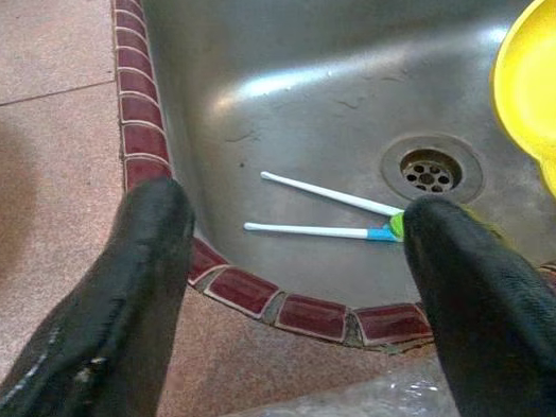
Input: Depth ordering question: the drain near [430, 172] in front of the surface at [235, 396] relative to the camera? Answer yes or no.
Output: no
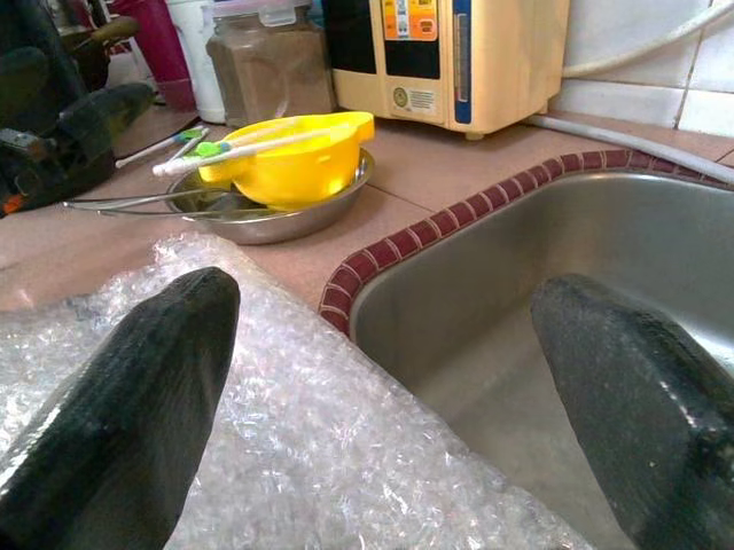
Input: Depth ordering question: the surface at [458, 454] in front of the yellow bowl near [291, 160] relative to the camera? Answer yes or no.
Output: yes
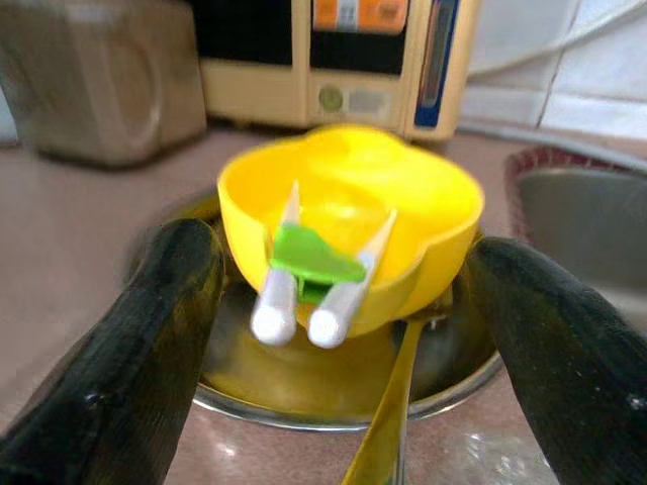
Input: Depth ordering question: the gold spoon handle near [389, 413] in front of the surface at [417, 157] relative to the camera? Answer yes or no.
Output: yes
